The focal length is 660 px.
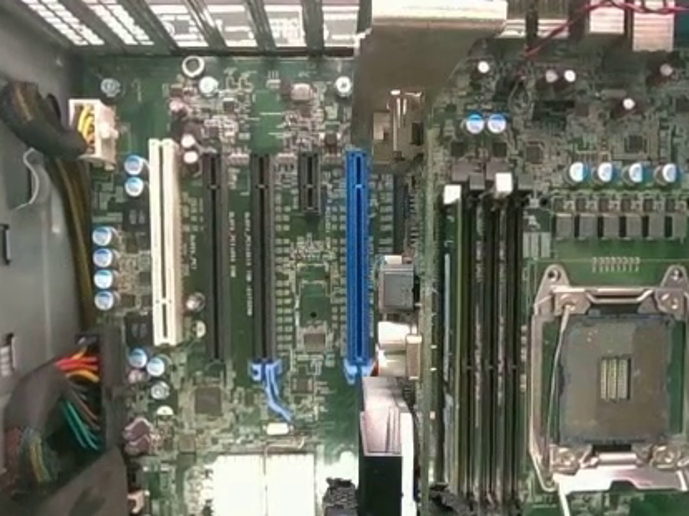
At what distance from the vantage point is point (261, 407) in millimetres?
288

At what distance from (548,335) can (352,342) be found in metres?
0.088

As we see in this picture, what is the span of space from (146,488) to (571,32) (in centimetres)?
26.9

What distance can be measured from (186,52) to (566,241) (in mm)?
185

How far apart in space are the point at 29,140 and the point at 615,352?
0.252 meters

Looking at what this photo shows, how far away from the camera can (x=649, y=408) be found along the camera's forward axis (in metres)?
0.289

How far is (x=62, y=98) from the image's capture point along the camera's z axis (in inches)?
10.98

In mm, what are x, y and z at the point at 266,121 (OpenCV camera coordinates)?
(-34, -59, 289)

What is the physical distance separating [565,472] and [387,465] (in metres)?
0.190

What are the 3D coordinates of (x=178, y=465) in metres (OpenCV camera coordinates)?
(-0.074, 0.093, 0.288)

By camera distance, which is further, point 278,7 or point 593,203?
point 593,203

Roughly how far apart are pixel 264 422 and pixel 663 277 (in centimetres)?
19.0

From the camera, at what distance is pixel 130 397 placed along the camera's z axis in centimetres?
28.5

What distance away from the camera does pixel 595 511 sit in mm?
291

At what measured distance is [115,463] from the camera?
25.5 cm

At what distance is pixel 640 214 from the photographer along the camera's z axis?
0.939 feet

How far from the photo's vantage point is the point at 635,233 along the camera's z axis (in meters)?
0.286

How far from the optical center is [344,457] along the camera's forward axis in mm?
288

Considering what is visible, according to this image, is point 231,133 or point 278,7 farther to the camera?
point 231,133

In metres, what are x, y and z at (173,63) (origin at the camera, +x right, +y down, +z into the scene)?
(-0.073, -0.083, 0.288)
